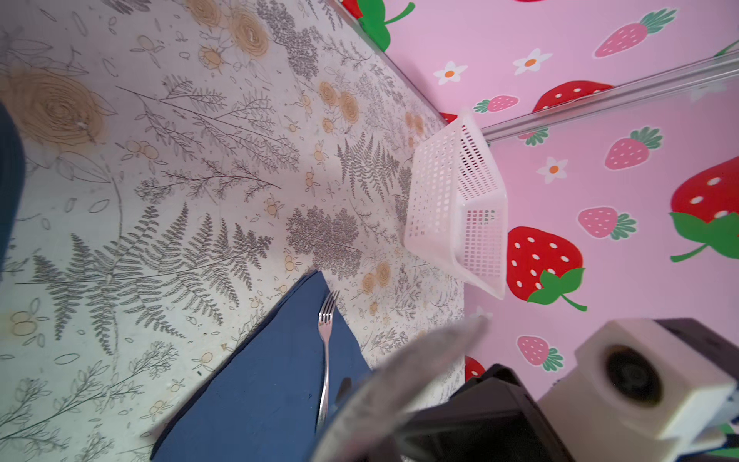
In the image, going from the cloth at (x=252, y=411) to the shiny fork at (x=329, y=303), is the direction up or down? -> up
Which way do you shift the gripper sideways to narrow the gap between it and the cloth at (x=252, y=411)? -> left
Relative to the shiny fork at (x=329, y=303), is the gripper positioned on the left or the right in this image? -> right
